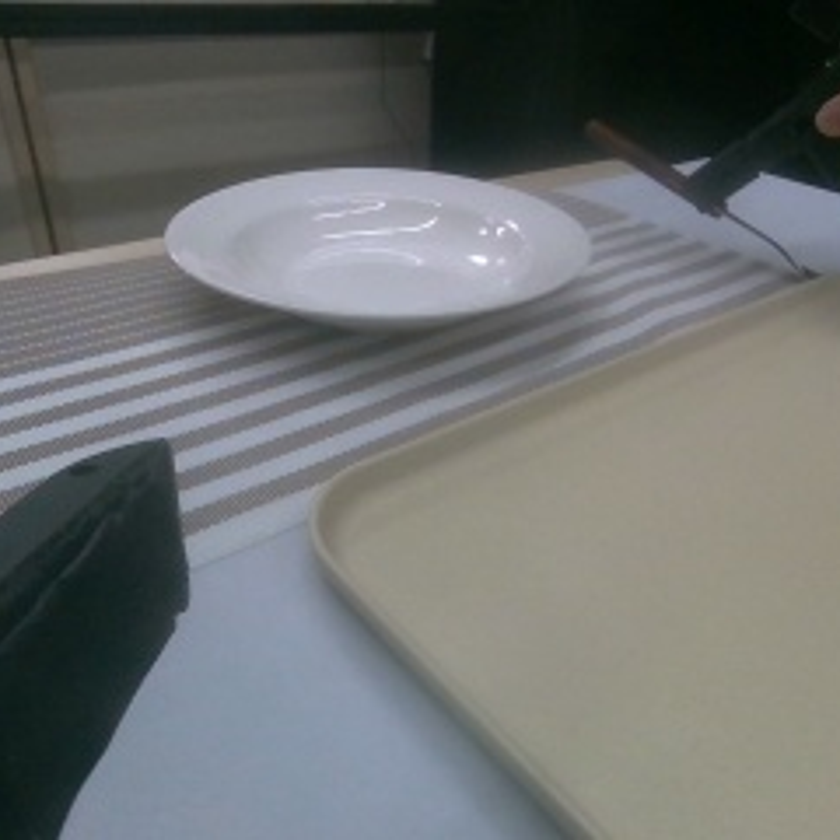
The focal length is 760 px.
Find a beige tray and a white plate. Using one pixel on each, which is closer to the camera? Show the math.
Beige tray: pixel (768, 509), depth ≈ 26.4 cm
White plate: pixel (376, 239), depth ≈ 44.6 cm
Comparison: 26.4 < 44.6
Closer to the camera: beige tray
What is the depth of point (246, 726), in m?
0.184
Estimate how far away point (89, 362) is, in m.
0.326
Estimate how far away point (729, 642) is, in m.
0.213
